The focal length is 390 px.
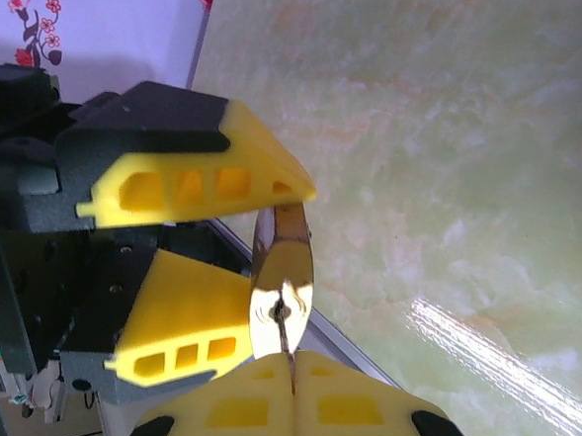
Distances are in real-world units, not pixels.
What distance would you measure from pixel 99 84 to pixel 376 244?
589mm

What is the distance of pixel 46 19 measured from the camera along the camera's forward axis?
0.585m

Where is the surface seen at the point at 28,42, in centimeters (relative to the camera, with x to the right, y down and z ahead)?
(-40.6, -27.2, 58.3)

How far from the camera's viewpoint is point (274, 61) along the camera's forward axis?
441 millimetres

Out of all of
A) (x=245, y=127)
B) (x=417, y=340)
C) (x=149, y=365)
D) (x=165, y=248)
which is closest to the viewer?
(x=245, y=127)

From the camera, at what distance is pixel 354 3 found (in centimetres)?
34.5

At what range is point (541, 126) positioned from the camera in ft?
0.696

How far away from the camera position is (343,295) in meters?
0.314

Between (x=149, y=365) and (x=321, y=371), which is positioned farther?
(x=149, y=365)

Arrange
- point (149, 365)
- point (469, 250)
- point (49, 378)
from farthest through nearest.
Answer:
point (49, 378), point (469, 250), point (149, 365)

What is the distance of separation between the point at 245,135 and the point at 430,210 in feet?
0.628

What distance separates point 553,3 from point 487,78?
0.156 feet

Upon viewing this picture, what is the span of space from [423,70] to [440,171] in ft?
0.255

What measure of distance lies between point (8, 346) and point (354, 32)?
33.7 centimetres

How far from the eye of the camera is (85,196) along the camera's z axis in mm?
90

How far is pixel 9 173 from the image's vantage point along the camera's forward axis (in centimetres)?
8.2

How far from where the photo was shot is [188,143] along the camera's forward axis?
0.094m

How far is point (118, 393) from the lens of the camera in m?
0.125

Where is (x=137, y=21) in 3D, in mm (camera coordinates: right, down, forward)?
(-262, -336, 650)

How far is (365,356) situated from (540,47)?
0.231 m

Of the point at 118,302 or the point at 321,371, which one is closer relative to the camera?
the point at 321,371

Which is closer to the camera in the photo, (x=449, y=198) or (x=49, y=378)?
(x=449, y=198)

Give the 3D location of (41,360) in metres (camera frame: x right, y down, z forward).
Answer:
(-0.075, 0.043, 0.113)
